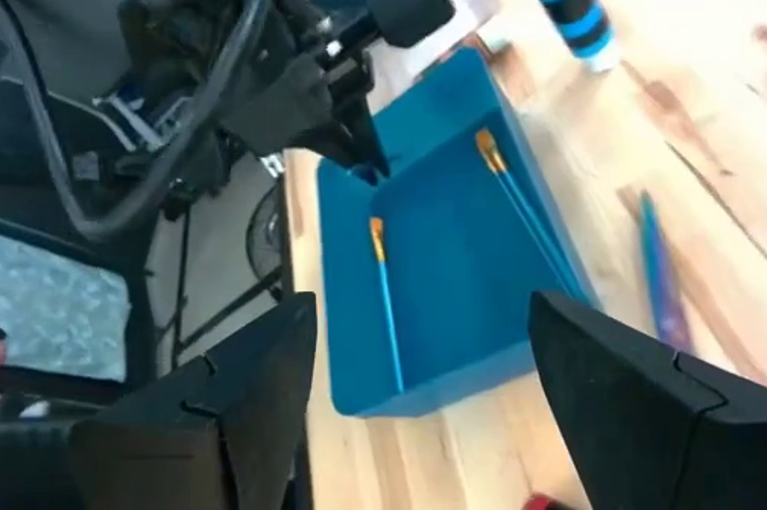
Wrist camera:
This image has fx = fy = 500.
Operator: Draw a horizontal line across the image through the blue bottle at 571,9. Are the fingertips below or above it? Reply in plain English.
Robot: In the image, the fingertips are below the blue bottle at 571,9.
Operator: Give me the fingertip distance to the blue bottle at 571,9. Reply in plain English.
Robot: Distance from the claw tips to the blue bottle at 571,9 is estimated at 11.9 inches.
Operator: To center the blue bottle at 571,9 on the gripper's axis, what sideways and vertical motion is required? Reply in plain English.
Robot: In the end effector's frame, pointing the fingers straight at the blue bottle at 571,9 calls for a shift of 4.5 inches right and 3.1 inches up.
